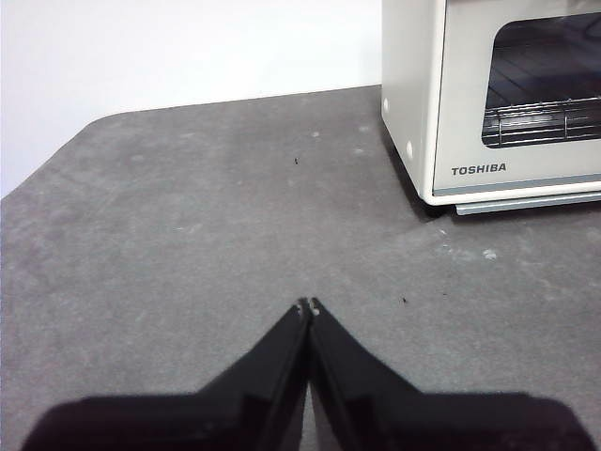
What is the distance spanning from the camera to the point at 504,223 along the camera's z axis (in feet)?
1.19

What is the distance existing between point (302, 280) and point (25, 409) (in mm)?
192

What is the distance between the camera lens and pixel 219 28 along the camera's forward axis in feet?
2.24

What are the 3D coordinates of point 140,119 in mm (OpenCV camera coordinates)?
(-276, -177, 708)

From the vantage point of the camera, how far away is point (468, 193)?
0.35 m

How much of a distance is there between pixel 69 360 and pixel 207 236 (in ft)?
0.49

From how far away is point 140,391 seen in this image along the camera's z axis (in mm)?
257

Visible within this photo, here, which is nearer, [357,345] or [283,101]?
[357,345]

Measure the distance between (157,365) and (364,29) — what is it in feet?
2.07

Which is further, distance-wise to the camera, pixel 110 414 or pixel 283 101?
pixel 283 101

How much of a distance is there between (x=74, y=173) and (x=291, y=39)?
39.3 centimetres

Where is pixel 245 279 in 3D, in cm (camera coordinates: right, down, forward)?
(-4.8, 4.2, 33.4)

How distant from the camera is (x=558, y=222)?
354 mm

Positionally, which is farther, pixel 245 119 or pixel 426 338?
pixel 245 119

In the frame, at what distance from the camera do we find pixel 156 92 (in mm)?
726

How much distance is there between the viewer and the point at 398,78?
397 mm

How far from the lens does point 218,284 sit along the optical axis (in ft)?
1.09

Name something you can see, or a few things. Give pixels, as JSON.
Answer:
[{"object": "oven", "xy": [497, 102]}]
